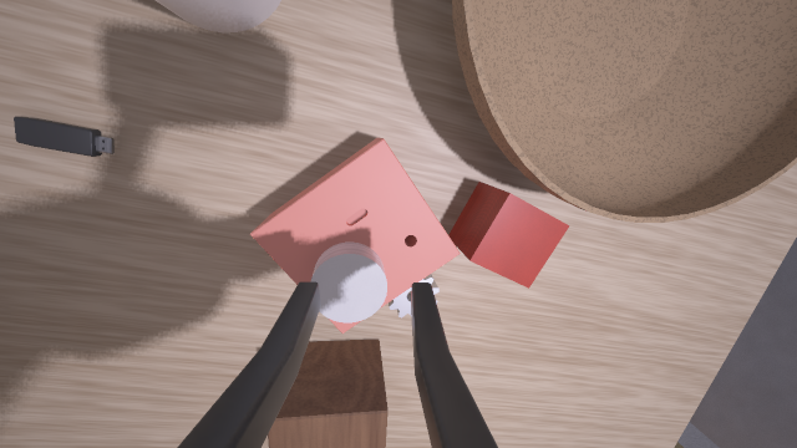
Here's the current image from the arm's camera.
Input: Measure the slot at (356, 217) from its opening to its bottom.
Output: 0.003 m.
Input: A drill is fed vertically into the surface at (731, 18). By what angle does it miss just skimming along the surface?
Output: 58°.
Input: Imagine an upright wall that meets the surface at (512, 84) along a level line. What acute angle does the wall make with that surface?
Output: 64°.
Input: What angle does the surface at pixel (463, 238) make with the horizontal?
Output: 90°.
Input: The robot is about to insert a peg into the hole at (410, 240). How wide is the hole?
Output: 0.006 m.
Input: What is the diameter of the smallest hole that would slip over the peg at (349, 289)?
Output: 0.035 m.
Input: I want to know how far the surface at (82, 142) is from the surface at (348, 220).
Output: 0.136 m.
